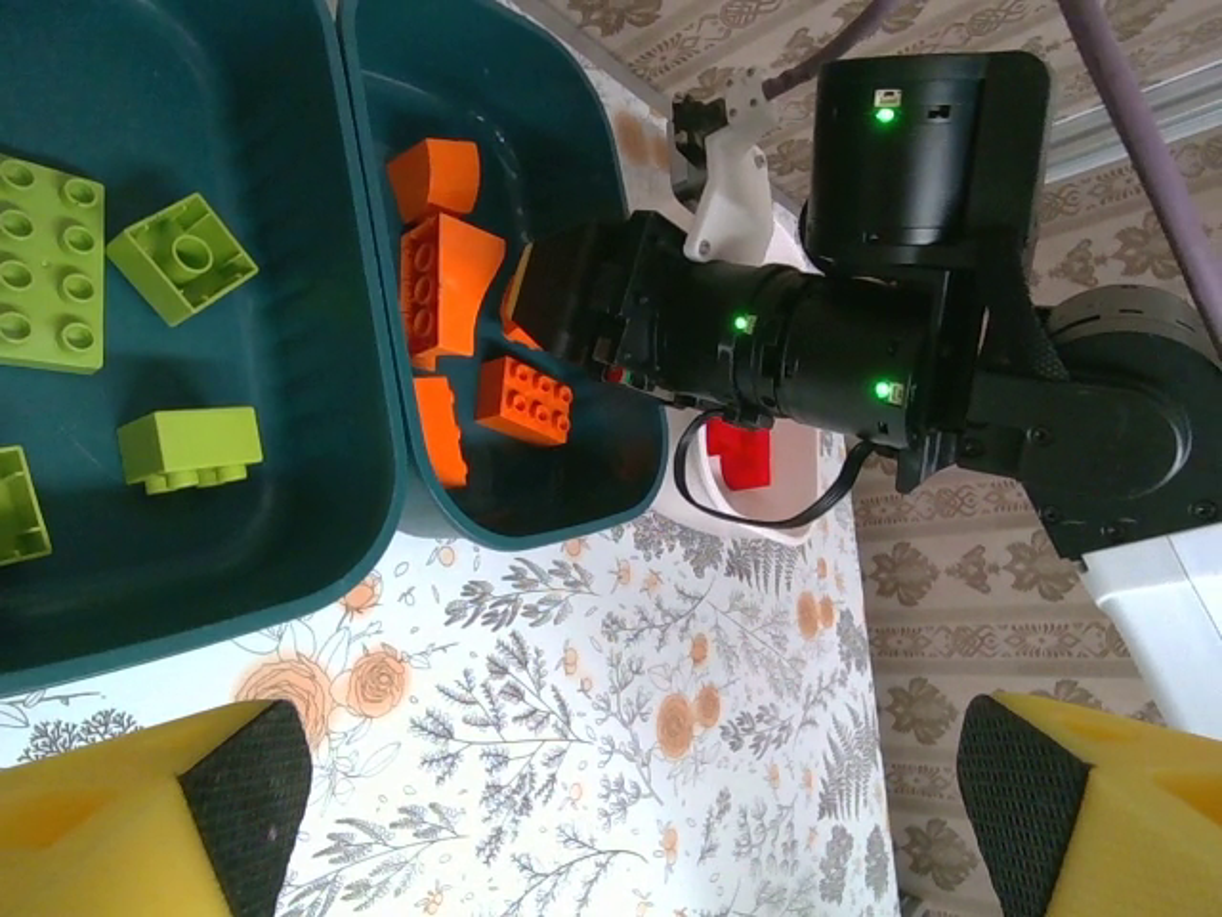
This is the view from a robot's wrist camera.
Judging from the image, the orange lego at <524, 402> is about 2.0 inches long.
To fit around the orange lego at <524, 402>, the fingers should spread 1.4 inches.
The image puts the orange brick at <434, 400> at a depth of 12.4 inches.
